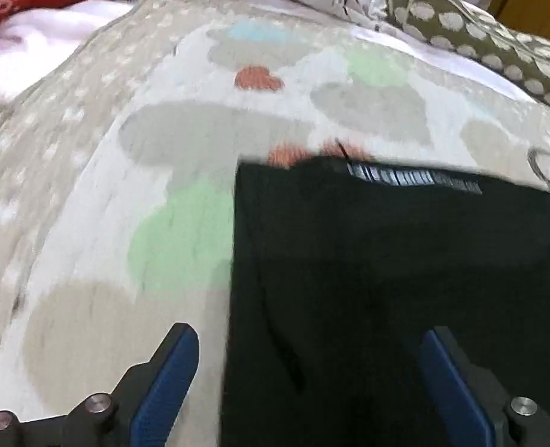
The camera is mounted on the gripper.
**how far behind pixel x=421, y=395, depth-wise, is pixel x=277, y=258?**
~41mm

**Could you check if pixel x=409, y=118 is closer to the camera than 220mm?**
no

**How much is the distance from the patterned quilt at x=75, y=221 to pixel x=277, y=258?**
~124mm

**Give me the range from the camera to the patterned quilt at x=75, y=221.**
~199mm

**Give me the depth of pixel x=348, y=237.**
~210mm

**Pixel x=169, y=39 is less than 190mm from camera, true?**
no

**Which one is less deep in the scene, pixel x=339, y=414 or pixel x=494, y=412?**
pixel x=494, y=412

